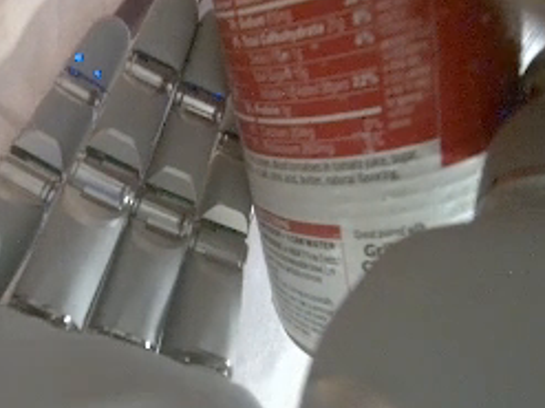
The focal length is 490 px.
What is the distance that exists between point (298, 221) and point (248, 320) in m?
0.422

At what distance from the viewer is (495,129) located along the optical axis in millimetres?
110

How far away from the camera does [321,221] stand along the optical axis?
0.114 m

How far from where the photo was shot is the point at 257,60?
0.104 meters

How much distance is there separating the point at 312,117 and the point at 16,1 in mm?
468

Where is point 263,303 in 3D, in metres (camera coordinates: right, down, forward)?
(-0.014, 0.099, 0.539)

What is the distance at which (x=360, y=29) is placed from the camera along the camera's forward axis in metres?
0.097

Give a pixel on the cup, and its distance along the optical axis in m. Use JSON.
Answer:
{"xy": [373, 73], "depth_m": 0.100}

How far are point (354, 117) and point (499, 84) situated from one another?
0.092 ft

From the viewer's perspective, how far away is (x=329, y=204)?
0.112 metres

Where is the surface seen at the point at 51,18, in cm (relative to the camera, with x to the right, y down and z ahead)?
(-22.3, -17.5, 46.5)

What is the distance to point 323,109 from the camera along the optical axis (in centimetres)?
10.3

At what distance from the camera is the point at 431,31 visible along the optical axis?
9.9cm

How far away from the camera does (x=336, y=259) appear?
0.117 meters
